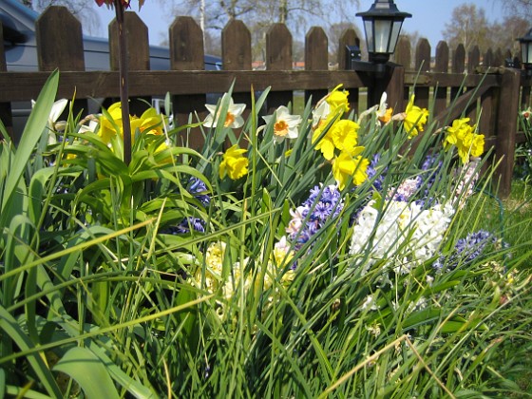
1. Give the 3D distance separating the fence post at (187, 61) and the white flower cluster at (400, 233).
It comes to 3.6 ft.
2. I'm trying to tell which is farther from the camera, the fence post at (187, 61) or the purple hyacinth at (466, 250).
The fence post is deeper.
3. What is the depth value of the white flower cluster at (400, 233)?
5.5 ft, roughly.
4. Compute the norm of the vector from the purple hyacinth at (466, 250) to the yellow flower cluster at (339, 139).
~1.1 ft
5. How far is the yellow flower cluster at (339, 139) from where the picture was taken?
Looks like 6.0 ft.
